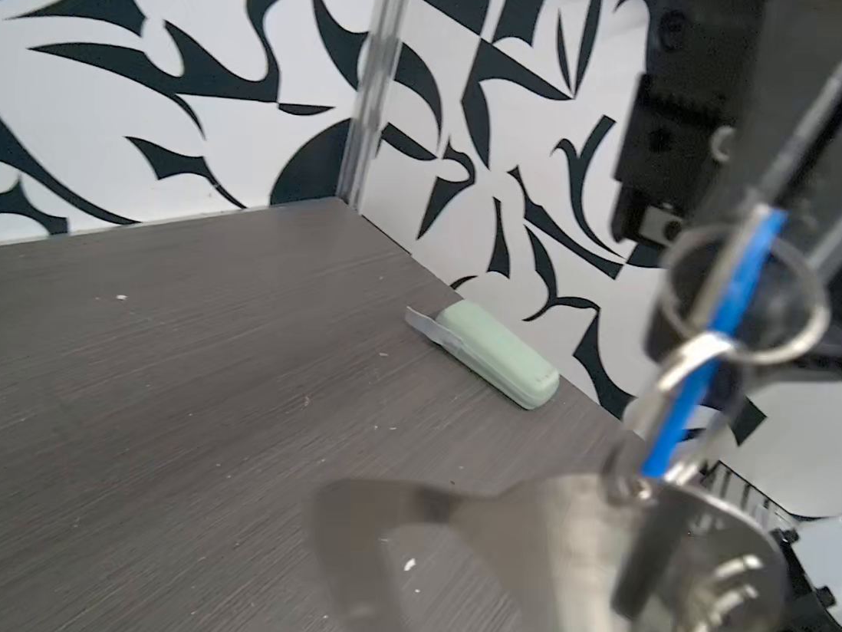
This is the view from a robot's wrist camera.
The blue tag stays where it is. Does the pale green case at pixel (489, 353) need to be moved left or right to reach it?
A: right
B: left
A: right
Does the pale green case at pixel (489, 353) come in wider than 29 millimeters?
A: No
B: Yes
B: Yes
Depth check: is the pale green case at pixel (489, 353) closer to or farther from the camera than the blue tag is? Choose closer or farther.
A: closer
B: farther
B: farther
